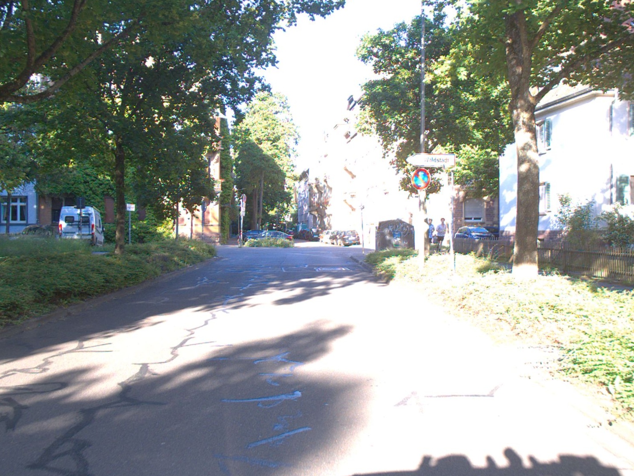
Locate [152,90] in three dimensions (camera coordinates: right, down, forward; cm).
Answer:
(-503, -430, 2119)

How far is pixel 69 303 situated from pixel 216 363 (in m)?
6.78

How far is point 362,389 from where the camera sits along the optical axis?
22.4ft

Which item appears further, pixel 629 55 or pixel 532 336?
pixel 629 55

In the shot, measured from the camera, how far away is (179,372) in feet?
25.1

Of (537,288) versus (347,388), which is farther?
(537,288)

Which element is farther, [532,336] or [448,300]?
[448,300]

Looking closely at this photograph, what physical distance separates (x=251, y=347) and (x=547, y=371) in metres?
3.75

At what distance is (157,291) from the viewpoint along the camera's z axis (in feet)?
59.8

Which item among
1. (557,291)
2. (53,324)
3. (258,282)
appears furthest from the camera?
(258,282)

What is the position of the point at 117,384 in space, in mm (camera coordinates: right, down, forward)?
(-2054, 1440, 7173)

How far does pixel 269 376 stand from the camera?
7.34 meters

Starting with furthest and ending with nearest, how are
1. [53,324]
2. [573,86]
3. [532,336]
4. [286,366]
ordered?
[573,86] > [53,324] > [532,336] > [286,366]

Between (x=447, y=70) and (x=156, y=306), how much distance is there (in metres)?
7.43

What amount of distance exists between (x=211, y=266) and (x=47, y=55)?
17873 millimetres

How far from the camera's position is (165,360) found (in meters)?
8.38

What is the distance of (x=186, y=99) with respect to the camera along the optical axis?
21.5 metres

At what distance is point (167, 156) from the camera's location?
72.6 feet

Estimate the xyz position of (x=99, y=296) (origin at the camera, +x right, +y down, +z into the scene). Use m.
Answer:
(-4.93, 1.25, 15.76)

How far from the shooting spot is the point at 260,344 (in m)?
9.57

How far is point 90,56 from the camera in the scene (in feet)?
46.3

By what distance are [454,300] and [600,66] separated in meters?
5.00

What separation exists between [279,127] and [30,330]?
69.4 meters
